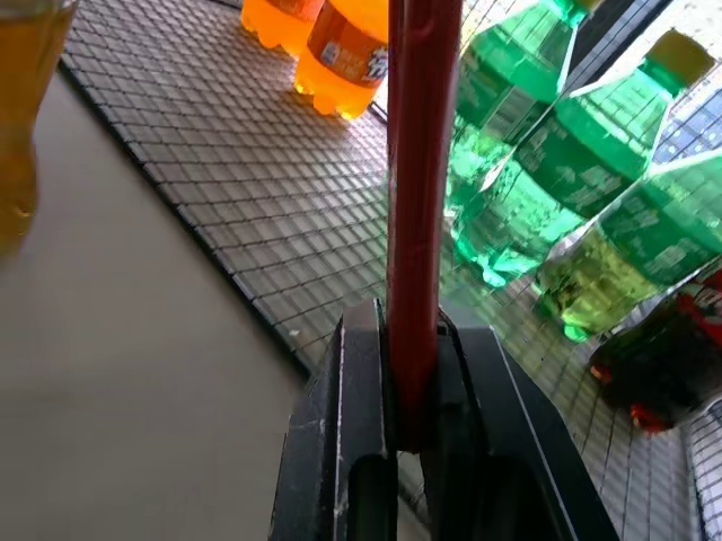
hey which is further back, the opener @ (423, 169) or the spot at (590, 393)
I think the spot at (590, 393).
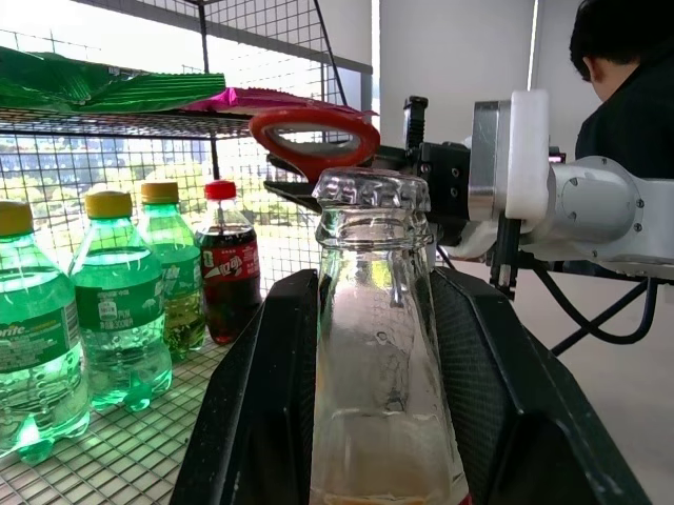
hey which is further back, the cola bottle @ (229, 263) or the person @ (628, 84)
I think the person.
